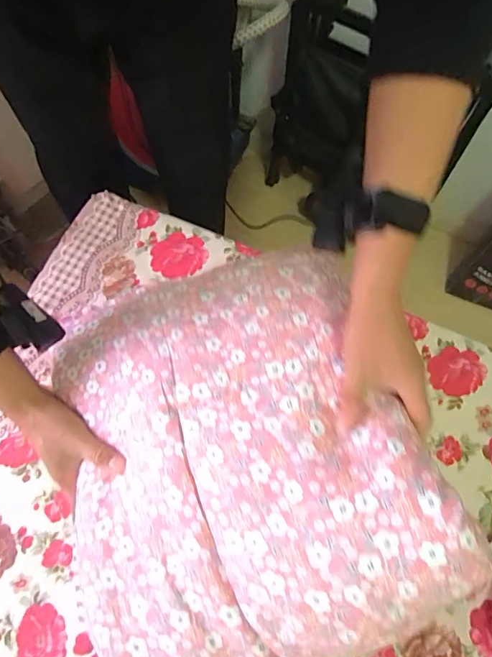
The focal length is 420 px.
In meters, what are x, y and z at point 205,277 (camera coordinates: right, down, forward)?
(-0.045, -0.057, 0.481)

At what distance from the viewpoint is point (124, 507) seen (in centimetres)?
37.3

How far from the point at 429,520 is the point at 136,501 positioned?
23.7 cm

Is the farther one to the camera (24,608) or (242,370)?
(24,608)

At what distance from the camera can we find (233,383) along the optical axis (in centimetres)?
38.0

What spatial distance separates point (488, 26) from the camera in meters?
0.31

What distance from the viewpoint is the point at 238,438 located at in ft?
1.14

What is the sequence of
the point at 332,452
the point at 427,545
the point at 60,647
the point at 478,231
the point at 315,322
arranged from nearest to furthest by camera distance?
the point at 427,545, the point at 332,452, the point at 315,322, the point at 60,647, the point at 478,231

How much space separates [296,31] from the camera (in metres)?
0.92

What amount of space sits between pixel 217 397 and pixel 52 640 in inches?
15.91

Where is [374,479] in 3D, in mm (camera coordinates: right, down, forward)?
(97, 115, 304)

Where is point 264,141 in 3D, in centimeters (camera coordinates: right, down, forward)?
(6.1, -58.3, 135.9)

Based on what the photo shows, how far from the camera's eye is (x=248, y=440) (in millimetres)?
344

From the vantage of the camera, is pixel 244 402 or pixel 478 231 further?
pixel 478 231

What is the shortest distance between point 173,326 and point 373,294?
7.93 inches

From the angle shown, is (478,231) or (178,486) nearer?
(178,486)

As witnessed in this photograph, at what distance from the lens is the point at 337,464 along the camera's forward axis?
12.63 inches

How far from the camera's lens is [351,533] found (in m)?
0.29

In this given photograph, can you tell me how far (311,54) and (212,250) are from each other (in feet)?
1.90

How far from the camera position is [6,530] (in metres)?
0.54

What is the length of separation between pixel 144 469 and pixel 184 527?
0.06 metres

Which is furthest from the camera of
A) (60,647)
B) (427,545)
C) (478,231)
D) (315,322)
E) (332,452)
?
(478,231)

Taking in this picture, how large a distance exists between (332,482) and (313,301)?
183 mm
